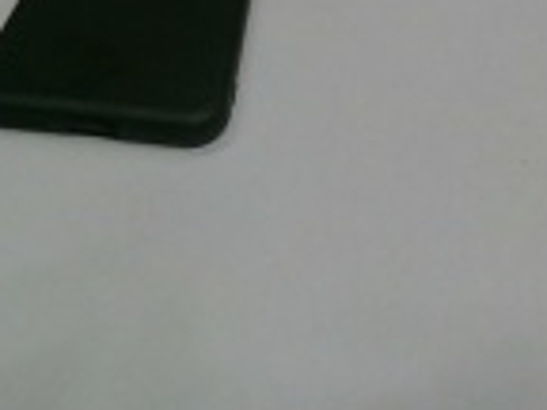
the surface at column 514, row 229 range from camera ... 8.9 in
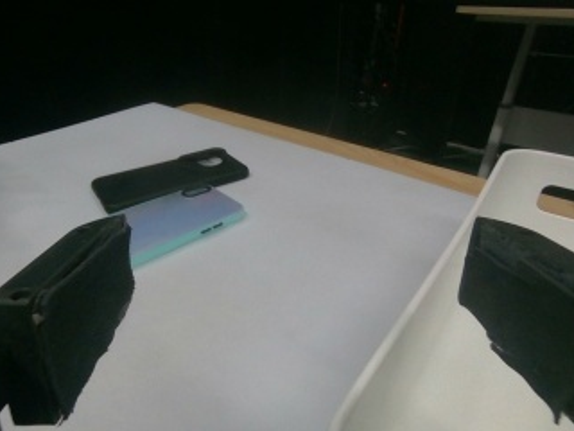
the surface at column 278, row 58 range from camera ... 61.2 in
